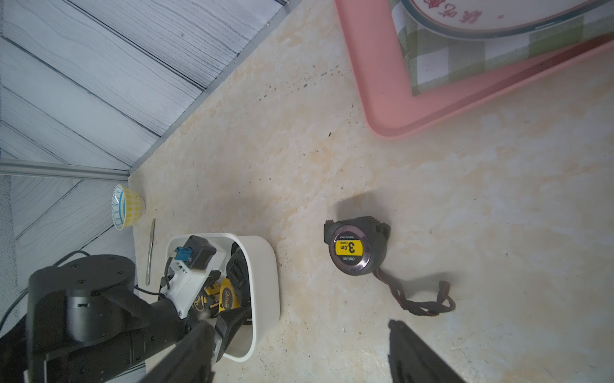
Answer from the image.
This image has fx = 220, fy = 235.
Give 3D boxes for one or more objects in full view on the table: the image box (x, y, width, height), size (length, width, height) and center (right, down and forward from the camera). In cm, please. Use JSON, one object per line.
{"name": "black tape measure", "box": [324, 216, 66, 59], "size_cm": [6.8, 5.4, 3.9], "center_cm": [5.9, 5.5, 24.1]}

